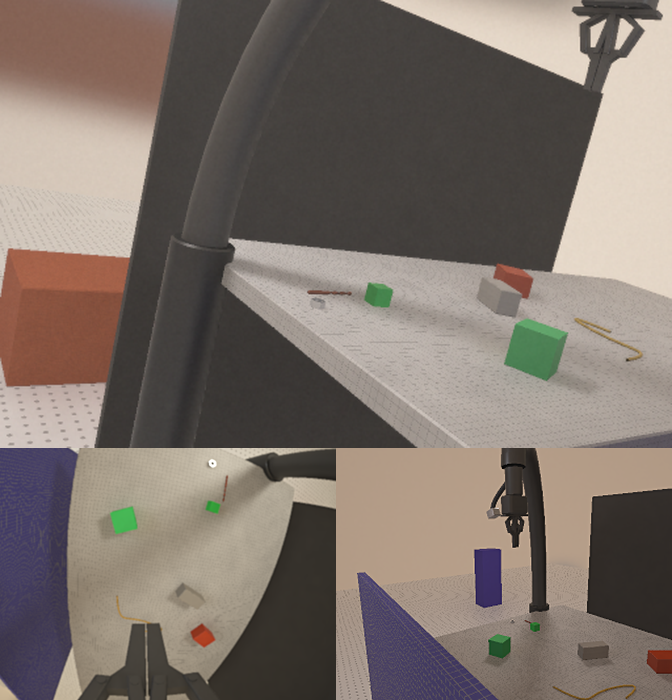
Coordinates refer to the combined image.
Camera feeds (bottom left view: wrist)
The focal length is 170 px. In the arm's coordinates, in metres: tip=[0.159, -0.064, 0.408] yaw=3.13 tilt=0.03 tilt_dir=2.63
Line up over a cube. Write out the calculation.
Cube: pixel (123, 520)
Where the gripper would land: (140, 531)
Gap right in the picture ≈ -0.034 m
Gap up in the picture ≈ 0.035 m
Picture right, in the arm's axes = (cos(yaw), sin(yaw)) = (cos(3.13), sin(3.13)) = (-1.000, 0.012)
Picture up, in the arm's axes = (-sin(yaw), cos(yaw)) = (-0.012, -1.000)
Move = gap right × picture right + gap up × picture up = -0.034 × (-1.000, 0.012) + 0.035 × (-0.012, -1.000) = (0.034, -0.035) m
Target = tip + move = (0.159, -0.064) + (0.034, -0.035) = (0.193, -0.099) m
Length of the move = √(0.034² + (-0.035)²) = 0.049 m
Lined up already (within 0.02 m)? 0.049 ≥ 0.02, so no
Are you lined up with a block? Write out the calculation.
Block: pixel (212, 507)
Where the gripper would land: (140, 531)
Gap right in the picture ≈ 0.170 m
Gap up in the picture ≈ 0.062 m
Picture right, in the arm's axes = (cos(yaw), sin(yaw)) = (cos(3.13), sin(3.13)) = (-1.000, 0.012)
Picture up, in the arm's axes = (-sin(yaw), cos(yaw)) = (-0.012, -1.000)
Move = gap right × picture right + gap up × picture up = 0.170 × (-1.000, 0.012) + 0.062 × (-0.012, -1.000) = (-0.171, -0.060) m
Target = tip + move = (0.159, -0.064) + (-0.171, -0.060) = (-0.012, -0.124) m
Length of the move = √((-0.171)² + (-0.060)²) = 0.181 m
Lined up (within 0.02 m)? 0.181 ≥ 0.02, so no
